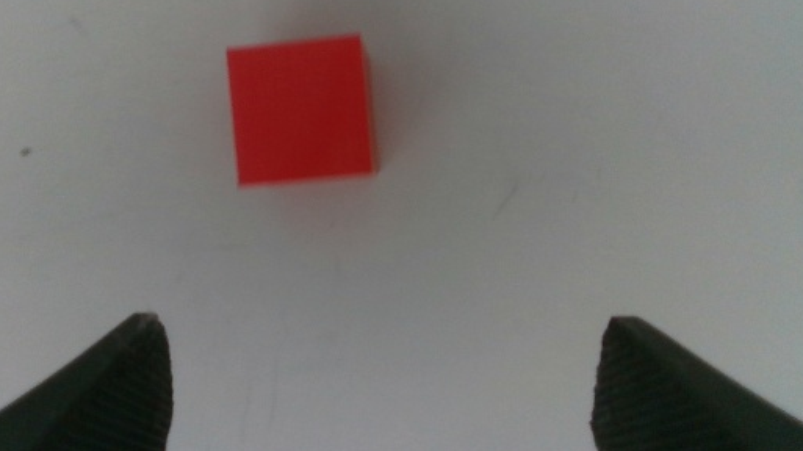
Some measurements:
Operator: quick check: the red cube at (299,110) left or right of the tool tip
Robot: left
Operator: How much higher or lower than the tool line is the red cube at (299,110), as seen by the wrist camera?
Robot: 0.4in up
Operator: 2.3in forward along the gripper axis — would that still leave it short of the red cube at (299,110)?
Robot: yes
